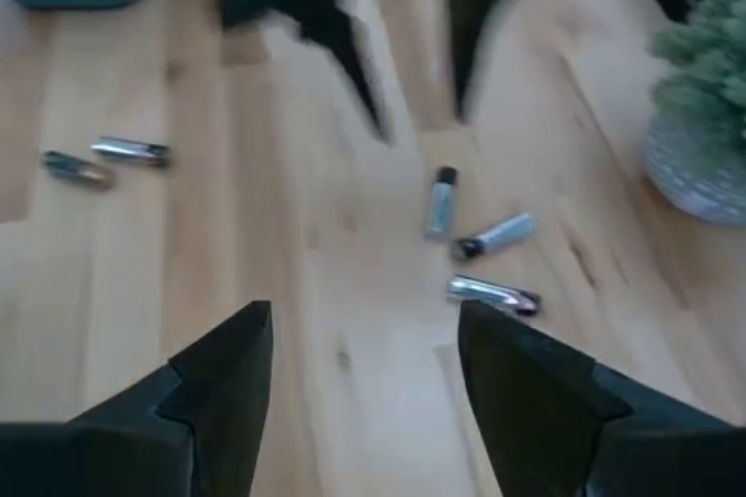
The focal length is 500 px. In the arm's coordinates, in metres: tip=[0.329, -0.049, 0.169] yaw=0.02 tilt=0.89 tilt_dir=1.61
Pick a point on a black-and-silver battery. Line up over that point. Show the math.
Black-and-silver battery: at (115, 149)
Where the gripper would land: (344, 440)
Gap right in the image ≈ -0.150 m
Gap up in the image ≈ 0.180 m
Image right, in the arm's axes = (cos(yaw), sin(yaw)) = (cos(0.02), sin(0.02)) = (1.000, 0.020)
Image up, in the arm's axes = (-sin(yaw), cos(yaw)) = (-0.020, 1.000)
Move = gap right · image right + gap up · image up = -0.150 · (1.000, 0.020) + 0.180 · (-0.020, 1.000) = (-0.154, 0.177) m
Goal = tip + move = (0.329, -0.049) + (-0.154, 0.177) = (0.175, 0.128) m
Distance to move = √((-0.154)² + 0.177²) = 0.235 m
Lined up before the move (within 0.02 m)? 0.235 ≥ 0.02, so no
